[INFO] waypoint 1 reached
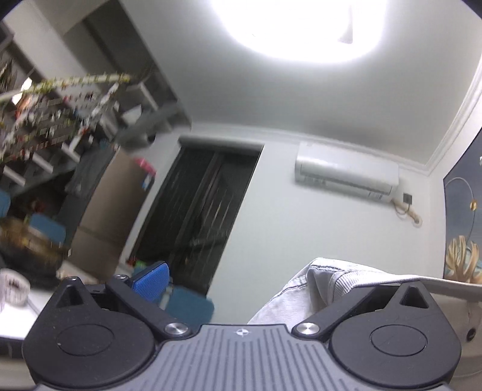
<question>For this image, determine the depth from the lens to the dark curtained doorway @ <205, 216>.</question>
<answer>around 2.02 metres</answer>
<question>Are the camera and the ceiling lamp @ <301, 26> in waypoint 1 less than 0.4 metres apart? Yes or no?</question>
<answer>no</answer>
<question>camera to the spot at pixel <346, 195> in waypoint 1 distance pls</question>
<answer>around 1.63 metres</answer>
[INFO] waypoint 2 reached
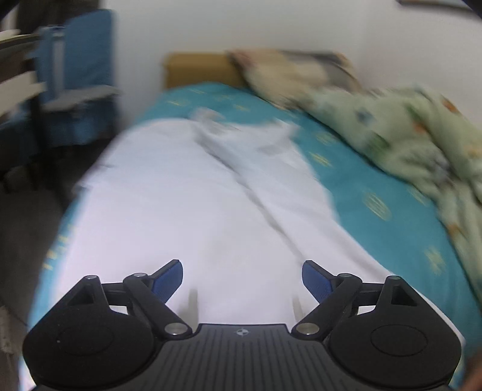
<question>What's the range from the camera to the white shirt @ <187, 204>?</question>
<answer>around 0.31 metres</answer>
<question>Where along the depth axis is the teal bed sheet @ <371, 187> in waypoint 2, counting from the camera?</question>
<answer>around 0.47 metres</answer>
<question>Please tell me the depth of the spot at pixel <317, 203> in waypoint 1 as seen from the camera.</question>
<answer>around 1.66 metres</answer>
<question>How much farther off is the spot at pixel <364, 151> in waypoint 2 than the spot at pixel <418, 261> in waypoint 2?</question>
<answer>around 0.26 metres</answer>
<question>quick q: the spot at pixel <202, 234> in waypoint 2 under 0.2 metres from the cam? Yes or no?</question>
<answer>no</answer>
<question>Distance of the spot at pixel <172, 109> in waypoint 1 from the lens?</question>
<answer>around 2.05 metres</answer>
